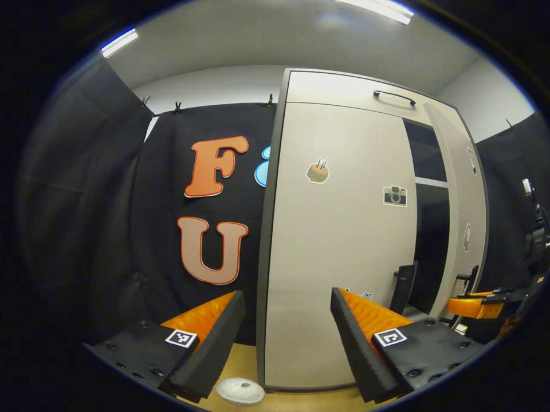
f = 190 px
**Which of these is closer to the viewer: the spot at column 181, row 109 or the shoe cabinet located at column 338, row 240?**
shoe cabinet located at column 338, row 240

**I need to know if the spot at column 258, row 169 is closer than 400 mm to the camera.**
No

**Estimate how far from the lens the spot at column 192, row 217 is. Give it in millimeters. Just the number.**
719

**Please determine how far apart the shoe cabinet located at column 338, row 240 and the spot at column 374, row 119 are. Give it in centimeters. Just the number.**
28.5

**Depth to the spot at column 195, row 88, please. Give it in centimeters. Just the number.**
103.2

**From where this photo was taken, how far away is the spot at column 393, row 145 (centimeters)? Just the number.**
28.1

